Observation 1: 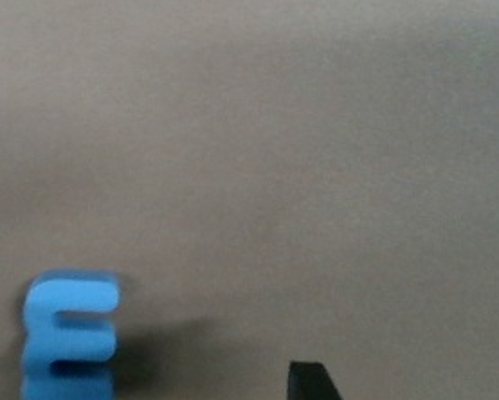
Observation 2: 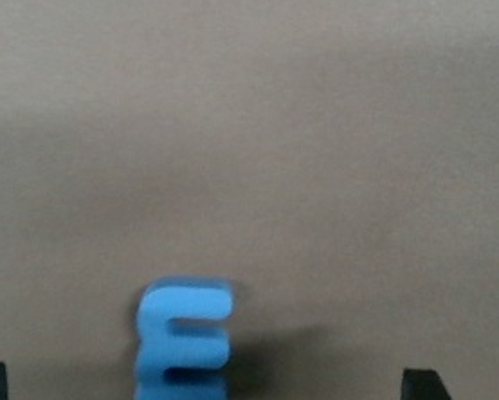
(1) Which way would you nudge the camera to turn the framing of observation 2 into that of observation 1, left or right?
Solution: Right.
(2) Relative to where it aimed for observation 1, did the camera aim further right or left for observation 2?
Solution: Left.
